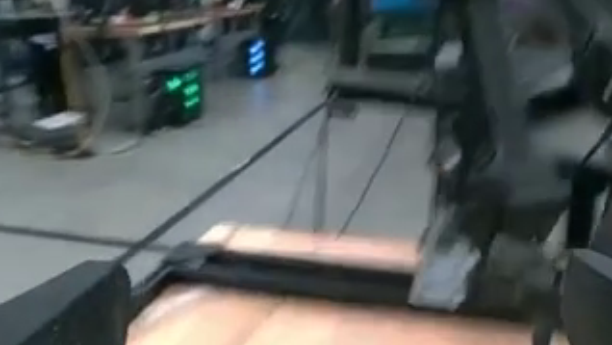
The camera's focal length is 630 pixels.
How much distance separates the camera from point (395, 218)? Roughly is fine. Tell me briefly.
The range from the camera to point (395, 218) is 10 feet.
Could you check if point (341, 180) is closer to the camera than 6 feet?
no
Depth of point (174, 334) minus depth of point (52, 309)? Roughly is fine. Tell me briefly.
Point (174, 334) is more remote from the camera than point (52, 309) by 2 feet.
Could you estimate how far point (122, 187) is from the camera? Roughly is fine. Tell me briefly.
Looking through the camera, point (122, 187) is about 12 feet away.
From where this photo was taken, how far away is point (305, 114)? Roughly is fine. Tell me briefly.
The range from the camera to point (305, 114) is 17 feet.
What is the direct line distance between point (305, 114) and point (179, 22)? Roughly is fine. Tell me briefly.
The Euclidean distance from point (305, 114) to point (179, 22) measures 4 feet.
Straight-line distance, point (52, 309) to point (395, 218)? Roughly is fine. Tell me briefly.
The real-world distance between point (52, 309) and point (395, 218) is approximately 10 feet.
